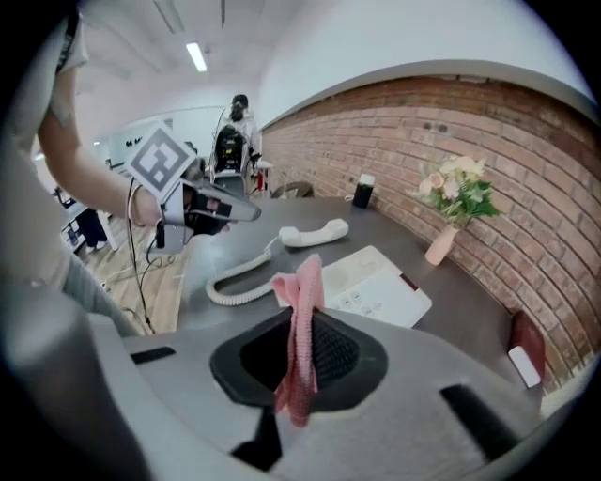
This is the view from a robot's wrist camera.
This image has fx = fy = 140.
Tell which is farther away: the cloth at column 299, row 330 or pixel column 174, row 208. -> pixel column 174, row 208
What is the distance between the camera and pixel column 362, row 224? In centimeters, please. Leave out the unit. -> 52.9
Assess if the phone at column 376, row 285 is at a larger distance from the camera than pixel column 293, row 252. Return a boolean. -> False
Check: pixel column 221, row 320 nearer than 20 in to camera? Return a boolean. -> True
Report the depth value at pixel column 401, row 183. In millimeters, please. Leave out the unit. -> 560
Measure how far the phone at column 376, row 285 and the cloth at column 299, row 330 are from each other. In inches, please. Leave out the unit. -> 6.6
